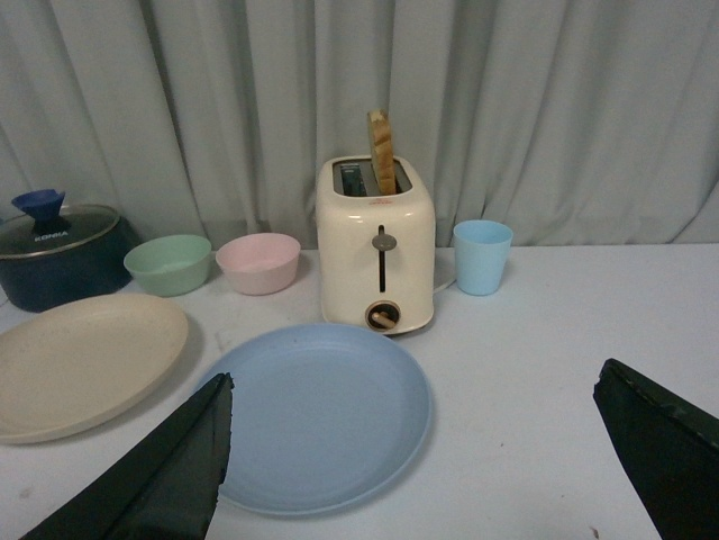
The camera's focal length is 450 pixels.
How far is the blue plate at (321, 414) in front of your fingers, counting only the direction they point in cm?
22.4

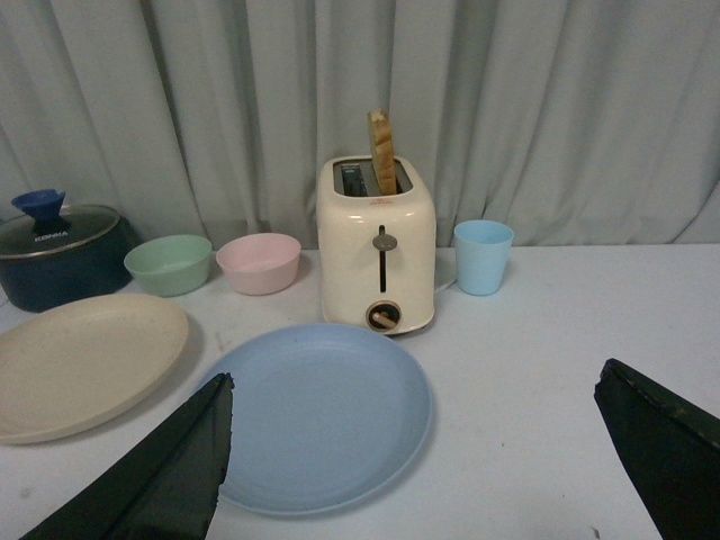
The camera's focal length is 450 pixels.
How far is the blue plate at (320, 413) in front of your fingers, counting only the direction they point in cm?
22.6

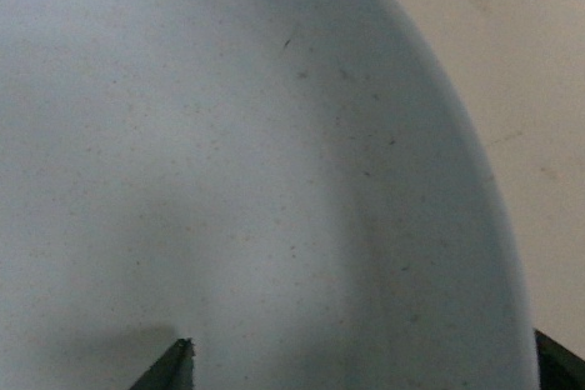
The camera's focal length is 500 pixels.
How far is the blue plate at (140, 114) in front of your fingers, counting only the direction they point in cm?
3.4

